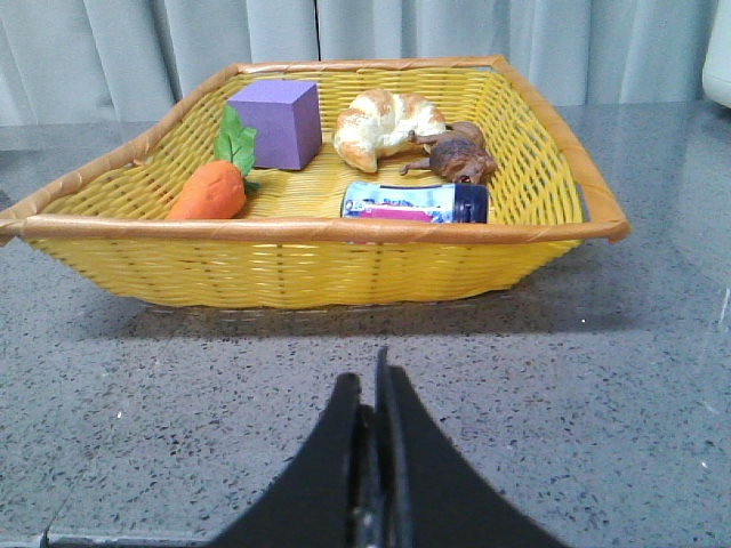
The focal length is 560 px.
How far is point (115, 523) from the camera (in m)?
0.191
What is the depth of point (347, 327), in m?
0.290
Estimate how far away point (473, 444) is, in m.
0.214
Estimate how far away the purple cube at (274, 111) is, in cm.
51.5
